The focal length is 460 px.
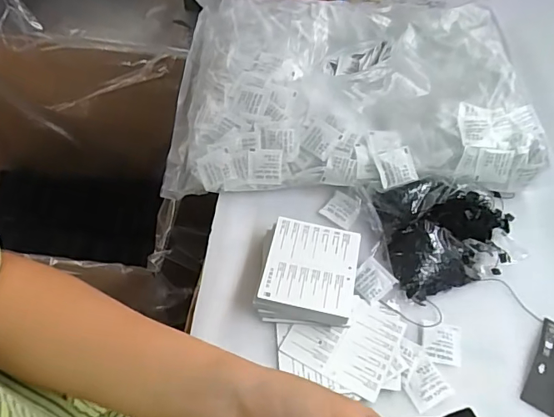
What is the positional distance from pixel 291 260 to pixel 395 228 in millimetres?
127

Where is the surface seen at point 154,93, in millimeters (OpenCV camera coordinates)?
(-256, -240, 976)

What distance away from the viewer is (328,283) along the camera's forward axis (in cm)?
46.0

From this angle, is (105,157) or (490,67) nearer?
(490,67)

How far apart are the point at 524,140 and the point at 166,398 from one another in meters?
0.496

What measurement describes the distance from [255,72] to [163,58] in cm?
44.9

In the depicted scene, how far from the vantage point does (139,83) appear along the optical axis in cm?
97.4

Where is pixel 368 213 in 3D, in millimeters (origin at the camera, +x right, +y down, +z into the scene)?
(105, 5, 529)

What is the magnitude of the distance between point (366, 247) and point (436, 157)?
0.458 ft

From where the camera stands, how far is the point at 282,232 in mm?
494

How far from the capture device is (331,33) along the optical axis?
2.215 feet

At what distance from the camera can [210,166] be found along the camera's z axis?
21.58 inches

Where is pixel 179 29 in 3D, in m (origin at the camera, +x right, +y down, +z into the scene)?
(-0.456, -0.836, 2.187)

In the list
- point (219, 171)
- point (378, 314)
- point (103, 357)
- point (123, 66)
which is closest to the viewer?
point (103, 357)

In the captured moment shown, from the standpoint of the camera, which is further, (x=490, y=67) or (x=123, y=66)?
(x=123, y=66)

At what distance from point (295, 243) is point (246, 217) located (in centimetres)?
8.1

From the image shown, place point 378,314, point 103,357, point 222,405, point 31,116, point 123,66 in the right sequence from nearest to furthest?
1. point 222,405
2. point 103,357
3. point 378,314
4. point 123,66
5. point 31,116

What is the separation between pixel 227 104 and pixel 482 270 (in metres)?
0.358

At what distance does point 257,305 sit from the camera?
1.490 ft

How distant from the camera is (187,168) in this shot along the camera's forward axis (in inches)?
22.27

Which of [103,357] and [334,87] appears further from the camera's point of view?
[334,87]

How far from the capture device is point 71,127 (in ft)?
3.428

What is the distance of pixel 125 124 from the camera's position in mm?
996
